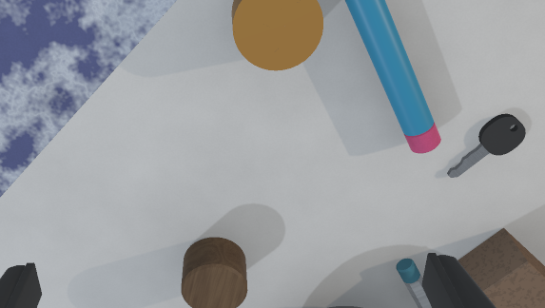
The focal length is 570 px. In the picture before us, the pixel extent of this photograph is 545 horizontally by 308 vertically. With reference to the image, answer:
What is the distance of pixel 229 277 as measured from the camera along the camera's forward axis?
0.304 m

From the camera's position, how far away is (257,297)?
1.140ft

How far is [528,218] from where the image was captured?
333 millimetres

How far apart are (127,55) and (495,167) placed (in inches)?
7.85

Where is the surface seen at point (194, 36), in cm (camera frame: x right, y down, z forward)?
(-3.6, -5.5, 26.7)

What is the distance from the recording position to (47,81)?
271 millimetres

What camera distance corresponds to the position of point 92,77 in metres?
0.272

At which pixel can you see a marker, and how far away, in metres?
(386, 52), 0.262 metres

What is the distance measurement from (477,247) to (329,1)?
0.557 ft

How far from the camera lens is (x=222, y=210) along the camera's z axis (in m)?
0.315

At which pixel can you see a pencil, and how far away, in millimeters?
[421, 302], 345 millimeters

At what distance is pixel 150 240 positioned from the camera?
0.321 meters

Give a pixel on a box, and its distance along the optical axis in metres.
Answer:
(533, 300), 0.321 metres

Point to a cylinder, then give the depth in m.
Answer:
(276, 20), 0.243 m

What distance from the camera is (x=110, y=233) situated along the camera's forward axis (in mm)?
317

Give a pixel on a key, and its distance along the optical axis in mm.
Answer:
[492, 141], 303 mm

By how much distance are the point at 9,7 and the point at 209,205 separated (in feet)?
0.459

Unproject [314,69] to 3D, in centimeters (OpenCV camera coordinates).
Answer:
(2.0, -4.0, 28.0)
